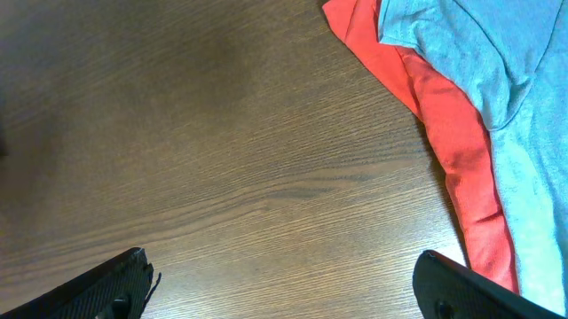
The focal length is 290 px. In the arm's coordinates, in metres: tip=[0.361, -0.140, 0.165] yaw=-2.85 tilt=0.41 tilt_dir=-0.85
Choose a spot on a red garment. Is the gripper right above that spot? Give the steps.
Red garment: at (437, 101)
Spot straight below the gripper: (316, 185)
Gap right in the picture ≈ 0.095 m
Gap up in the picture ≈ 0.072 m
Picture right, in the arm's axes = (cos(yaw), sin(yaw)) = (cos(-2.85), sin(-2.85)) = (-0.958, -0.287)
Picture up, in the arm's axes = (-sin(yaw), cos(yaw)) = (0.287, -0.958)
Move = gap right × picture right + gap up × picture up = 0.095 × (-0.958, -0.287) + 0.072 × (0.287, -0.958) = (-0.070, -0.096) m
Target = tip + move = (0.361, -0.140) + (-0.070, -0.096) = (0.291, -0.236) m
Distance to move = √((-0.070)² + (-0.096)²) = 0.119 m
Lined up (within 0.02 m)? 0.119 ≥ 0.02, so no
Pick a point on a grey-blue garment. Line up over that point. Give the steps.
Grey-blue garment: at (492, 43)
Spot straight below the gripper: (316, 185)
Gap right in the picture ≈ 0.129 m
Gap up in the picture ≈ 0.112 m
Picture right, in the arm's axes = (cos(yaw), sin(yaw)) = (cos(-2.85), sin(-2.85)) = (-0.958, -0.287)
Picture up, in the arm's axes = (-sin(yaw), cos(yaw)) = (0.287, -0.958)
Move = gap right × picture right + gap up × picture up = 0.129 × (-0.958, -0.287) + 0.112 × (0.287, -0.958) = (-0.091, -0.144) m
Target = tip + move = (0.361, -0.140) + (-0.091, -0.144) = (0.270, -0.284) m
Distance to move = √((-0.091)² + (-0.144)²) = 0.170 m
Lined up before moving (within 0.02 m)? 0.170 ≥ 0.02, so no
